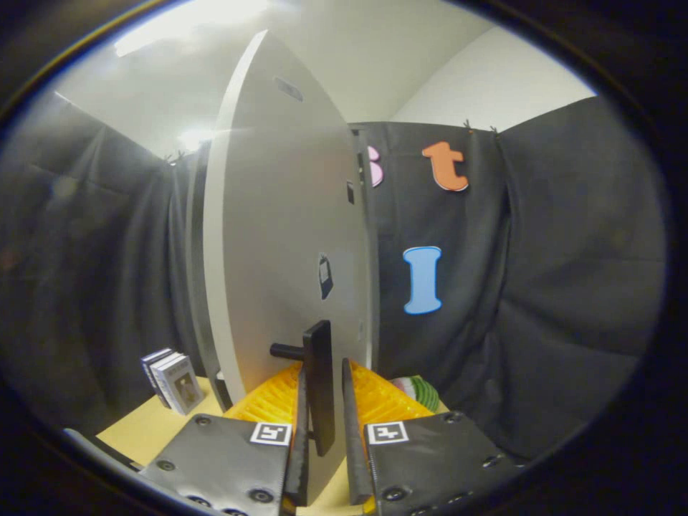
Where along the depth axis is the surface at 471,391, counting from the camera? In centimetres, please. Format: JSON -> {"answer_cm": 85.8}
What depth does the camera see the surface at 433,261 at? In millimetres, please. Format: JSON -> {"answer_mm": 873}
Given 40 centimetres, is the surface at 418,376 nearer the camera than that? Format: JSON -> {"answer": false}
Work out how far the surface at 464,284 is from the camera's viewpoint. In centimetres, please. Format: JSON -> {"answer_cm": 84.7}
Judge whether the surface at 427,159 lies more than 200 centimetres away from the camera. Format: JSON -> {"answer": false}
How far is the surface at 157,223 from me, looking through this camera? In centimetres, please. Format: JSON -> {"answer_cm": 83.1}
